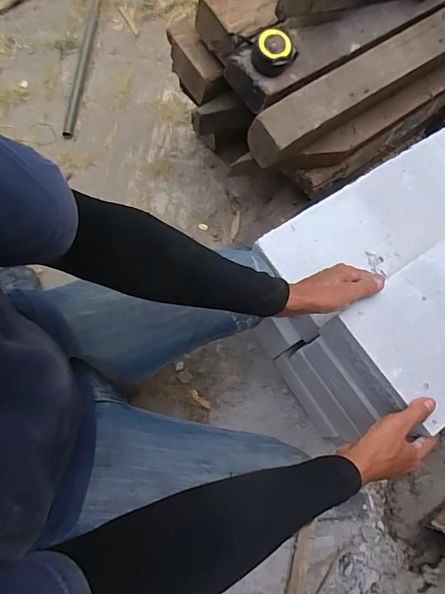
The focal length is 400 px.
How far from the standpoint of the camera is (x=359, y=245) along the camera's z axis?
27.42 inches

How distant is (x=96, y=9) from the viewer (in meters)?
1.170

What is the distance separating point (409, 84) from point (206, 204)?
524 mm

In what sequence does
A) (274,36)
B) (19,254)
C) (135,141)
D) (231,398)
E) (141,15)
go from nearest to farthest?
(19,254), (274,36), (231,398), (135,141), (141,15)

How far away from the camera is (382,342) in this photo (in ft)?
1.784

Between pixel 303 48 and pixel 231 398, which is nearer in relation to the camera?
pixel 303 48

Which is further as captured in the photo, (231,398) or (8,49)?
(8,49)

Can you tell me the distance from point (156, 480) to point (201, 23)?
75.4 centimetres

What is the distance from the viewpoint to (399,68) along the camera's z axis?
2.434 feet

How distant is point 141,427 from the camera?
581 mm

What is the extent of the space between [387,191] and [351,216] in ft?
0.289

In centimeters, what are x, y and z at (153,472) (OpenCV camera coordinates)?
(-9.2, 23.4, 53.7)

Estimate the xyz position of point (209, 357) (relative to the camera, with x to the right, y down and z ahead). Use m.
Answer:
(-0.029, 0.135, 0.901)

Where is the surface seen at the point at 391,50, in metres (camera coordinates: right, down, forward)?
(0.316, -0.459, 0.751)

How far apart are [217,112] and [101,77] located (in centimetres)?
48.6

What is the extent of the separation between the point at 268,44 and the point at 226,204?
0.414 metres

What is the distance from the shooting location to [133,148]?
1.074 m

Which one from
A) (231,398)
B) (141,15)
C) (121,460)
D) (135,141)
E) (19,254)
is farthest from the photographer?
(141,15)

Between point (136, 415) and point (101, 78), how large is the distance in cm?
95.3

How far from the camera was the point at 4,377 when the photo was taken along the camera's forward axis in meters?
0.317

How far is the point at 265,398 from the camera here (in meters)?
0.884

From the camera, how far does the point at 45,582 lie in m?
0.261

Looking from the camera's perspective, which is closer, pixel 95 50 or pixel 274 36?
pixel 274 36
